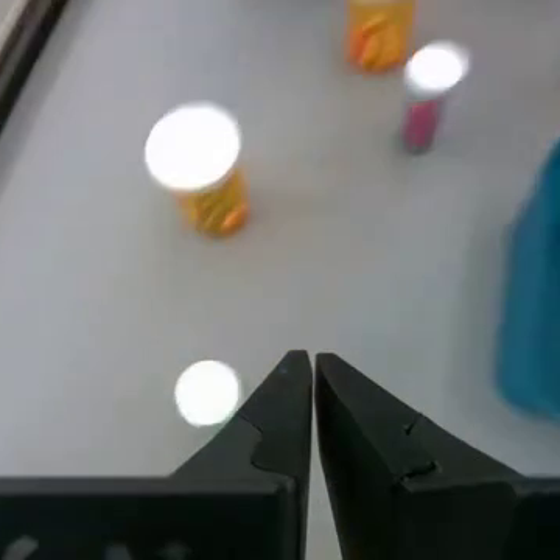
Query: which way to nudge the arm for the white cap at 195,139, left or right
A: right B: left
Result: B
Query: Report the distance the white cap at 195,139 lies ahead of the fingertips along the gripper's heading.
A: 14.4 centimeters B: 9.7 centimeters C: 21.5 centimeters
Result: A
Query: What is the vertical displacement of the white cap at 195,139 from the gripper axis in the gripper frame?
A: 3.9 centimeters down B: 3.9 centimeters up
Result: B
